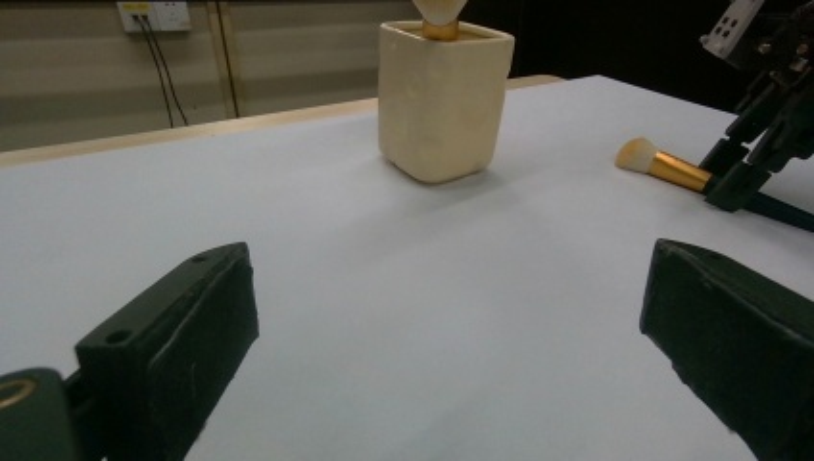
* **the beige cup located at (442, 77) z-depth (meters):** 0.28
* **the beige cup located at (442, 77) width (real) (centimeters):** 10
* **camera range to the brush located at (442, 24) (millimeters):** 258
